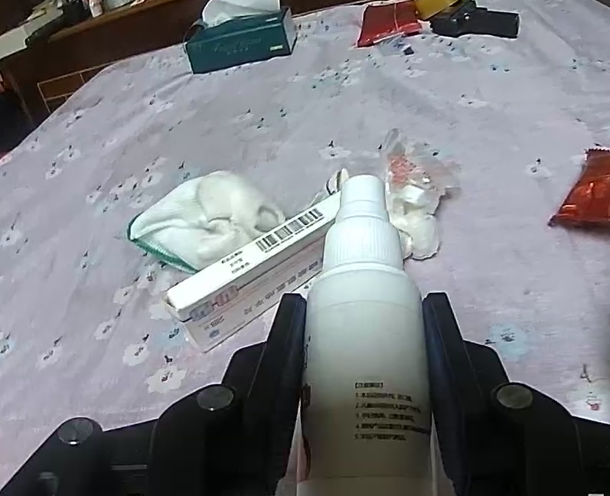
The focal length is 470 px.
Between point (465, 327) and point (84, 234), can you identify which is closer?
point (465, 327)

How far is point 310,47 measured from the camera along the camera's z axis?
0.596 meters

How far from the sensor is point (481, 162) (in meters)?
0.308

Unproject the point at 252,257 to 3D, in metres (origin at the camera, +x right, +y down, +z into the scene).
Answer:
(-0.024, 0.005, 0.221)

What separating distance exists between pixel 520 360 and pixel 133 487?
173mm

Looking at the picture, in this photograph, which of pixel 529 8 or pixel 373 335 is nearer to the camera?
pixel 373 335

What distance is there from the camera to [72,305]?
0.302 m

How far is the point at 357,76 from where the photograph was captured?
47.9 centimetres

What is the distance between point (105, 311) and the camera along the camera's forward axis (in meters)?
0.288

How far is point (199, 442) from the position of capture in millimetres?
71

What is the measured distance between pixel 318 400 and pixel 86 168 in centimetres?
45.4

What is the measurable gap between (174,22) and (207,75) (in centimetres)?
41.8

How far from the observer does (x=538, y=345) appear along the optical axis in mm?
193

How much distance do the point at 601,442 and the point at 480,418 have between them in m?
0.023

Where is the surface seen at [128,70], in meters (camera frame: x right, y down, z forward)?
(-0.319, -0.298, 0.745)

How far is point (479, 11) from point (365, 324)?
1.830 ft

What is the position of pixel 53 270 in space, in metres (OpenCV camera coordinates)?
(-0.202, 0.024, 0.339)

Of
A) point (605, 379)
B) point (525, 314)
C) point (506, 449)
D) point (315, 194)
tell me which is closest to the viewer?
point (506, 449)

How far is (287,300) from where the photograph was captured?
11.9 cm

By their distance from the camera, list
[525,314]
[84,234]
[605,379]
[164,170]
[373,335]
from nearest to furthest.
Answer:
[373,335] < [605,379] < [525,314] < [84,234] < [164,170]

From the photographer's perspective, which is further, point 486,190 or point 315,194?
point 315,194

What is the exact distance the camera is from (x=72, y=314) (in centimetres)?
29.4

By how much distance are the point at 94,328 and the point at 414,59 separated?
0.418m
